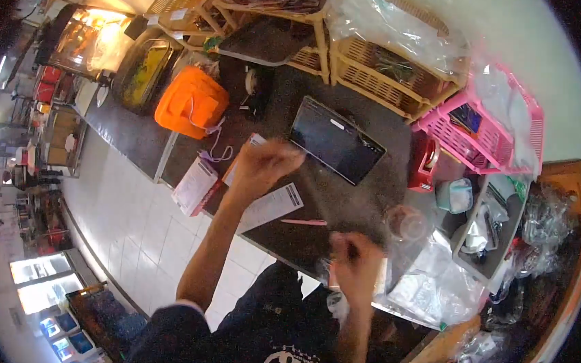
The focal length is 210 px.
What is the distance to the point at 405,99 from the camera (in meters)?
0.58

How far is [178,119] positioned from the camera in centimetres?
54.2

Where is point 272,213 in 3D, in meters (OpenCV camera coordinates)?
(-0.057, 0.100, 0.660)

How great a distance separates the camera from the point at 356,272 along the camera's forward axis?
283 mm

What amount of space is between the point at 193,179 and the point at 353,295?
0.57 metres

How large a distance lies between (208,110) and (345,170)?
0.46 metres

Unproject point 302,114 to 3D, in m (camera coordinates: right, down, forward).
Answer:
(0.038, -0.206, 0.623)

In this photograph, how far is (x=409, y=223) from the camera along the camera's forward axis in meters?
0.42

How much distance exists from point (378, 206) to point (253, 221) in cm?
40.4

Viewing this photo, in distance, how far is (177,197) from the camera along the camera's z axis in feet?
2.09

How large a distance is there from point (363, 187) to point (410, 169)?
16.1 cm

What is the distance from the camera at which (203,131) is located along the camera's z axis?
0.62m

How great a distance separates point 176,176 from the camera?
71.3cm

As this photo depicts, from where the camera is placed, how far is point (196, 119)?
0.58m

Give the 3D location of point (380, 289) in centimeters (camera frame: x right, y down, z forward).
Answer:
(25.3, 29.7, 48.6)

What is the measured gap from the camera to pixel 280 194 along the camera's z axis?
0.66 meters

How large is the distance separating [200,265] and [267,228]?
1.157ft
